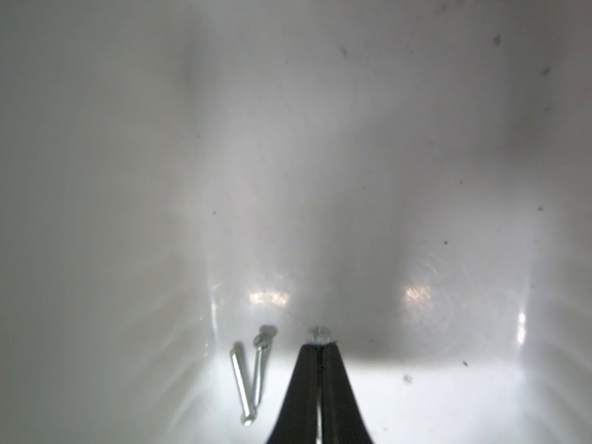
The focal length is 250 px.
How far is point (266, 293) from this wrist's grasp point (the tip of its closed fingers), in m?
0.03

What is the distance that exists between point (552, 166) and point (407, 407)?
4.17 inches

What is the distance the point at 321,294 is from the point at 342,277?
1.1 cm

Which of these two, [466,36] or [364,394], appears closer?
[466,36]

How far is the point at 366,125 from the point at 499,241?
6.4 cm

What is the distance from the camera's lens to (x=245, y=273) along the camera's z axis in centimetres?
10.8

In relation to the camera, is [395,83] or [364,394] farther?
[364,394]

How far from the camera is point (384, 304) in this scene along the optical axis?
3.99 inches

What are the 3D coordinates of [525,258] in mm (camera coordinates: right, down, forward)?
(86, 13, 88)

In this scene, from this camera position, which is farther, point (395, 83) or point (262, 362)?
point (262, 362)

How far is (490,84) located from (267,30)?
0.255 feet

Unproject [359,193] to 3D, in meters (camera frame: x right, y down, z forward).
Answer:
(0.025, -0.010, 0.093)

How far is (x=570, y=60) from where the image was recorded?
0.07 m

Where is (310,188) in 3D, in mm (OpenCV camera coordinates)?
(6, -12, 96)

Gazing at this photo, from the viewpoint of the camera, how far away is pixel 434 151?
8.5 centimetres

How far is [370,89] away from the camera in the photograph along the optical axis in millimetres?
85

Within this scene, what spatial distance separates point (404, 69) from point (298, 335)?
10.5 centimetres

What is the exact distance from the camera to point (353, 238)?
98mm

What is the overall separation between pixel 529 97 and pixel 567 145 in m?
0.02

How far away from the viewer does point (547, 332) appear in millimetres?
93

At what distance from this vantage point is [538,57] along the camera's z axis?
0.245 feet

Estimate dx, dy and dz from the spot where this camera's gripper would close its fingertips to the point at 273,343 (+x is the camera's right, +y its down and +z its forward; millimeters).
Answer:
(-16, 2, 17)

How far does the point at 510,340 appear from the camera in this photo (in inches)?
3.76

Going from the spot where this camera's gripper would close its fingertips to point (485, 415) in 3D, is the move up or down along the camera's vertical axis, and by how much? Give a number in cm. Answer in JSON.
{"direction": "down", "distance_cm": 2.9}

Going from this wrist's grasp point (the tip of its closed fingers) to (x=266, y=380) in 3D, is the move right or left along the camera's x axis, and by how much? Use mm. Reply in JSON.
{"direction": "left", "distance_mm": 20}
